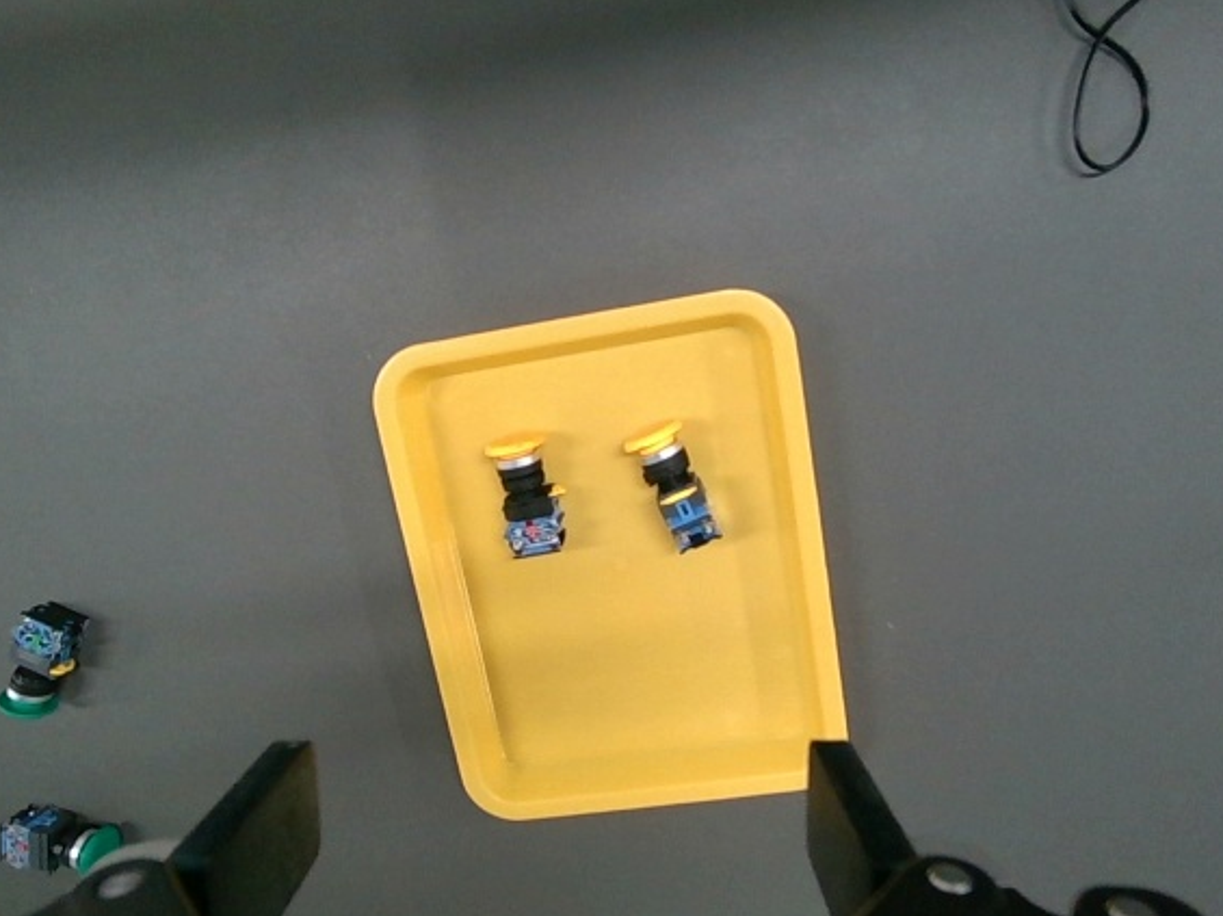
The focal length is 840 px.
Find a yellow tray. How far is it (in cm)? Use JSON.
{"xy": [622, 672], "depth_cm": 58.4}
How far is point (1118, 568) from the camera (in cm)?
53.6
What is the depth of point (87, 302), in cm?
56.9
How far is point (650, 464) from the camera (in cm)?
51.4
